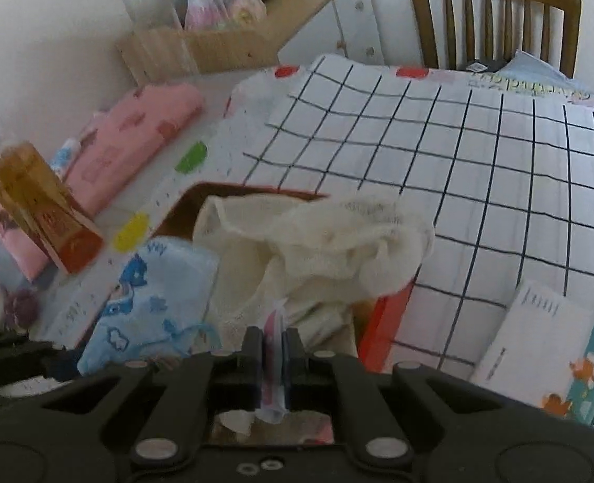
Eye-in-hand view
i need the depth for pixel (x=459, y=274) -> roughly 10.5 in
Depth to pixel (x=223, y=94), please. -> roughly 21.4 in
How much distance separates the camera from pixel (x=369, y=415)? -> roughly 2.6 in
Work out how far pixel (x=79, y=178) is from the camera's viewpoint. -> roughly 19.8 in
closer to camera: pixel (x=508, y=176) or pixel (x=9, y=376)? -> pixel (x=9, y=376)
